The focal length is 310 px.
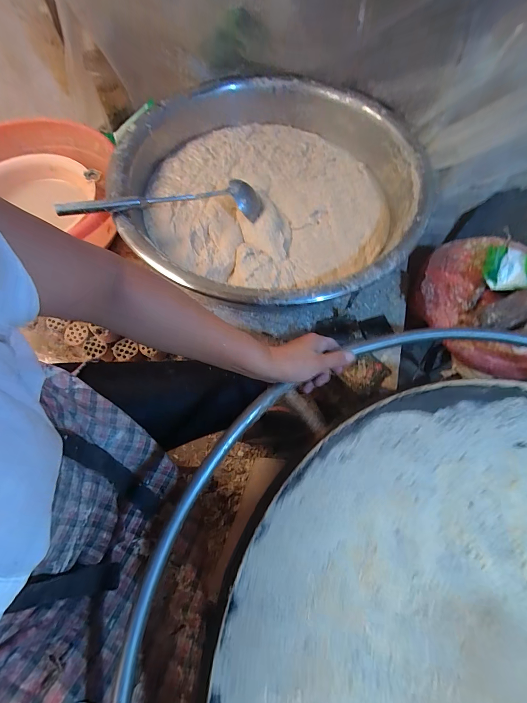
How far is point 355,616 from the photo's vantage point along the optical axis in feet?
0.969

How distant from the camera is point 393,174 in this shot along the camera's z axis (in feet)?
2.187

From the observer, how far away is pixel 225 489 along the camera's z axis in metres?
1.119

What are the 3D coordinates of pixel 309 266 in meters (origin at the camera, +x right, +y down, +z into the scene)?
(0.092, -0.170, 0.619)

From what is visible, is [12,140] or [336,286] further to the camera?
[12,140]

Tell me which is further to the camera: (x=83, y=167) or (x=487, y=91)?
(x=83, y=167)

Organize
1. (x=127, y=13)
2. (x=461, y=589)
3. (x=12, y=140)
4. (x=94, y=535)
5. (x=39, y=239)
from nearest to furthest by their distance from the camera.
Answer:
(x=39, y=239) < (x=461, y=589) < (x=94, y=535) < (x=127, y=13) < (x=12, y=140)

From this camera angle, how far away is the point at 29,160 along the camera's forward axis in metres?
0.760

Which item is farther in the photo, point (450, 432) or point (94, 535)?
point (94, 535)

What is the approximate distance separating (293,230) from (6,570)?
2.074ft

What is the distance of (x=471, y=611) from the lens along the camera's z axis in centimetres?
29.5

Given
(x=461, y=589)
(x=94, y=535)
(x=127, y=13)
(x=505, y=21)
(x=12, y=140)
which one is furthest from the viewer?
(x=12, y=140)

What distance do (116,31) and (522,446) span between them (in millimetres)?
1102

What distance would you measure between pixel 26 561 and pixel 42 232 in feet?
0.879

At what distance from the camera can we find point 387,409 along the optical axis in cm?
37.6

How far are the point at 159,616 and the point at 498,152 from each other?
0.961 metres

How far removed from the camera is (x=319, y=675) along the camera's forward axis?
0.912 feet

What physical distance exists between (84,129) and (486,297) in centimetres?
92.6

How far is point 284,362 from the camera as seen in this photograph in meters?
0.396

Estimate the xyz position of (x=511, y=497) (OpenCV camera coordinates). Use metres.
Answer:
(0.268, 0.158, 0.335)

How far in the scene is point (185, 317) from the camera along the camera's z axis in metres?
0.362

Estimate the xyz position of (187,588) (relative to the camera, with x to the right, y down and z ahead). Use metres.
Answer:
(-0.114, 0.355, 0.465)

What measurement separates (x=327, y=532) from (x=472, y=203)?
73.6 cm
